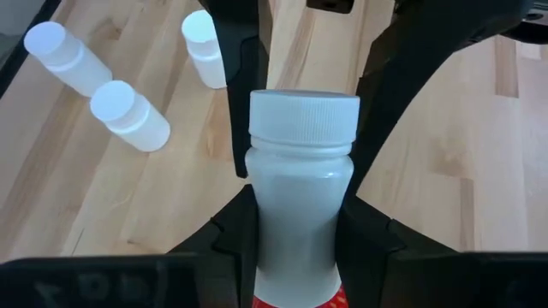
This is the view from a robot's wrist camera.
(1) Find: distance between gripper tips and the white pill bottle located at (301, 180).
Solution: 3.3 centimeters
